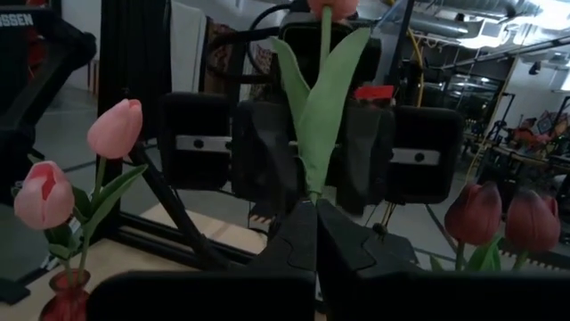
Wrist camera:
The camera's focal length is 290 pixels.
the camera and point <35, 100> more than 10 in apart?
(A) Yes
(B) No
(A) Yes
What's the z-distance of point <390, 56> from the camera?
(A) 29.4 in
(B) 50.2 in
(A) 29.4 in
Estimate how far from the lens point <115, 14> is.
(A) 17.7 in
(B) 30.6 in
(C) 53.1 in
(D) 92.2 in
(A) 17.7 in
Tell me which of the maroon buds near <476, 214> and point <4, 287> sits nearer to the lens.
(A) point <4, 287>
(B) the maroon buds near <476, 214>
(B) the maroon buds near <476, 214>
